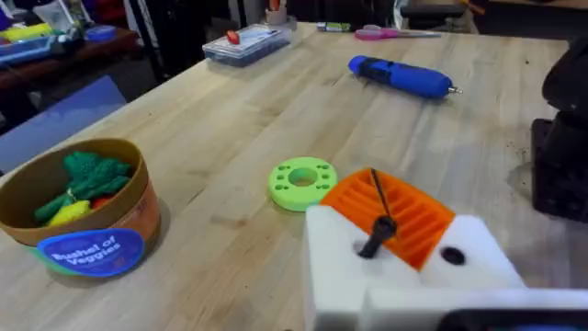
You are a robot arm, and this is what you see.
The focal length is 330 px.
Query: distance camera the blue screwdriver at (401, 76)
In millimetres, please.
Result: 602 millimetres
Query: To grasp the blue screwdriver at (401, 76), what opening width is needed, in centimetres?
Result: 4.5 centimetres
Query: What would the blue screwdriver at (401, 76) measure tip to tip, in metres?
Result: 0.212 metres
